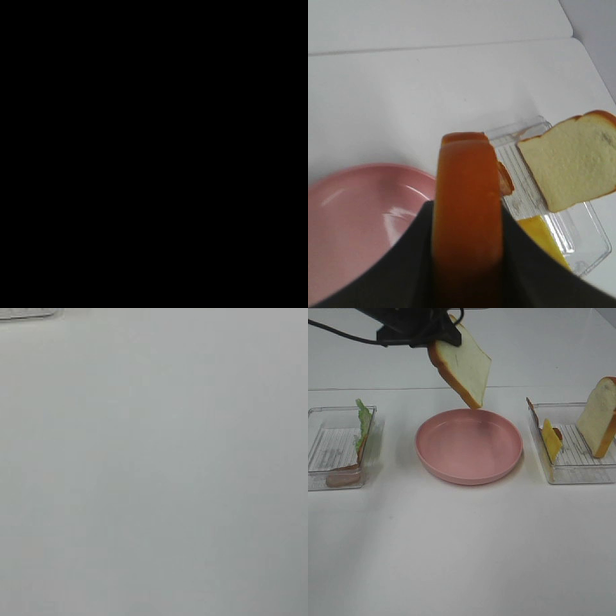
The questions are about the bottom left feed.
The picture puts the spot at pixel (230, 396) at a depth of 16 inches.
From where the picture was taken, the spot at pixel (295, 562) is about 14 inches away.
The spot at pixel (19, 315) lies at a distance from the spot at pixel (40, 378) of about 2 inches.
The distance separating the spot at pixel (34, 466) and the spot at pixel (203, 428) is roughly 3 inches.
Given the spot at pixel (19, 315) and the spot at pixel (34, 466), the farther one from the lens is the spot at pixel (19, 315).
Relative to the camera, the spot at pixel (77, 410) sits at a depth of 16 inches.
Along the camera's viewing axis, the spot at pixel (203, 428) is 16 inches out.
